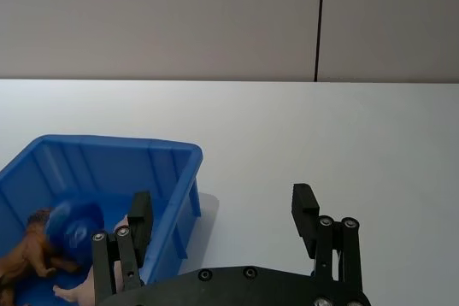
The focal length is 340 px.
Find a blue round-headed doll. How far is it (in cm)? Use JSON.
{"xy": [67, 226], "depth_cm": 27.6}
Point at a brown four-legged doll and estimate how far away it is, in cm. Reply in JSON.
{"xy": [12, 270], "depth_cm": 26.6}
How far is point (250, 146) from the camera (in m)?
0.412
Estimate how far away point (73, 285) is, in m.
0.278
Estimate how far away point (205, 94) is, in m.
0.526
